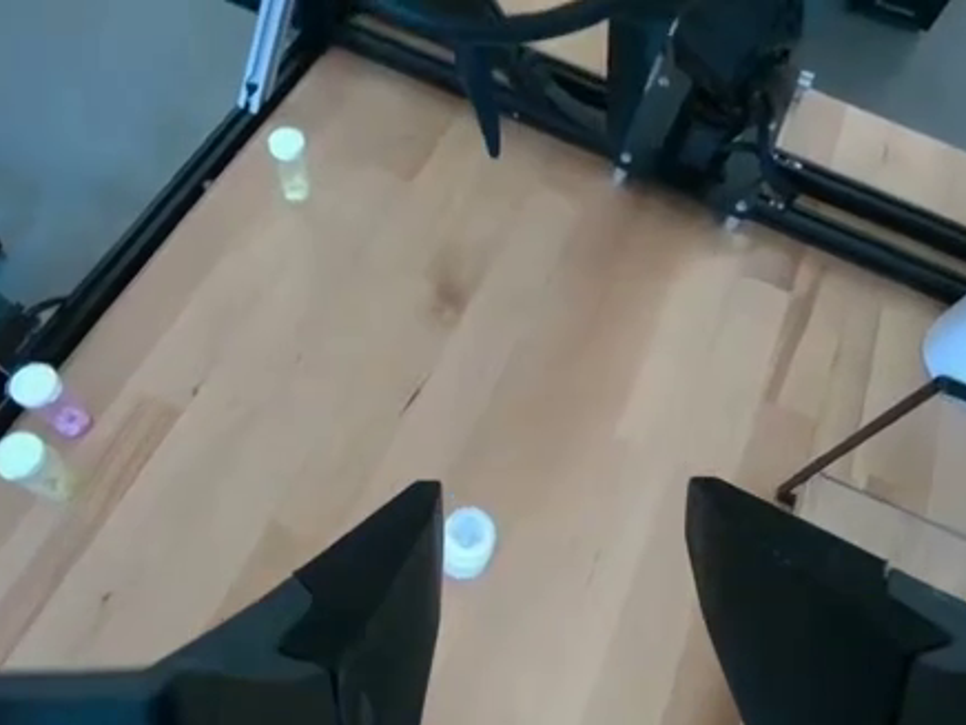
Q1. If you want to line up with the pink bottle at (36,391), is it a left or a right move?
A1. Left

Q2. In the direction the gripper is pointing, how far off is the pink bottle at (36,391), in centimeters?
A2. Around 30.8 cm

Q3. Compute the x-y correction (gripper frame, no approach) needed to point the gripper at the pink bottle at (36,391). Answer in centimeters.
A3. 29.7 cm left; 9.6 cm down

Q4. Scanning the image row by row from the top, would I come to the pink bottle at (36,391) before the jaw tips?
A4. Yes

